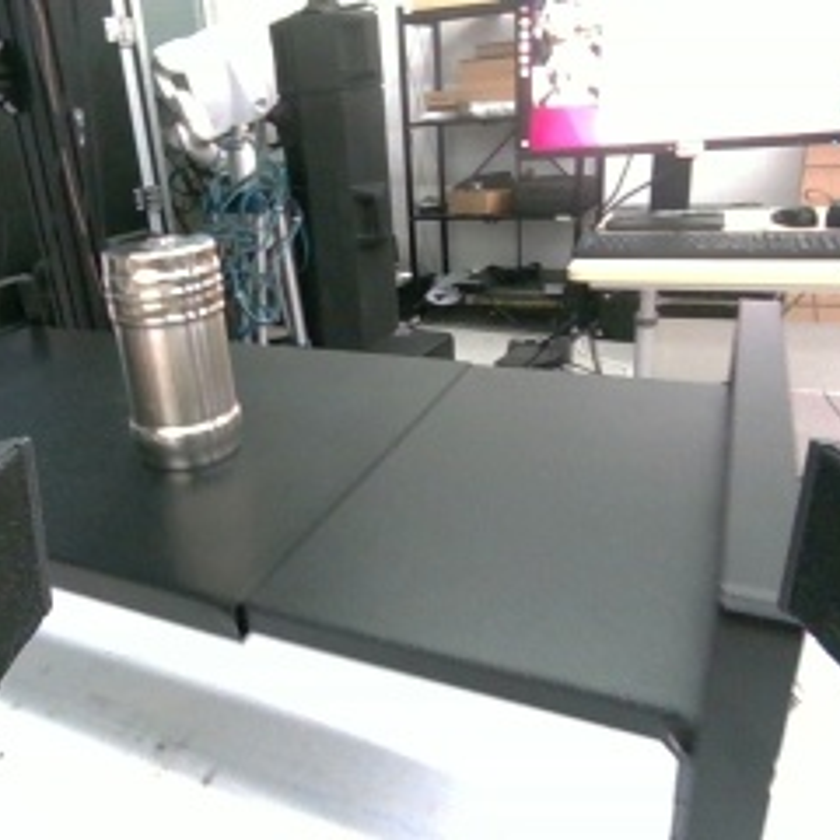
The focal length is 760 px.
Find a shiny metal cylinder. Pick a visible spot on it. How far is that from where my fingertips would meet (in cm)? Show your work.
Where the fingertips would meet: at (402, 462), depth ≈ 11.2 cm
Shiny metal cylinder: at (166, 281), depth ≈ 25.5 cm
Ahead = object depth - fingertip depth = 25.5 - 11.2 = 14.3 cm
Right of the fingertips ≈ -6.8 cm
Down from the fingertips ≈ -5.2 cm
Total distance = √(ahead² + right² + down²) = √(14.3² + (-6.8)² + (-5.2)²) = 16.7 cm
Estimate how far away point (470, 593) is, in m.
0.20
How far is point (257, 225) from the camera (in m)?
2.37
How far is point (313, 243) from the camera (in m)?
2.50
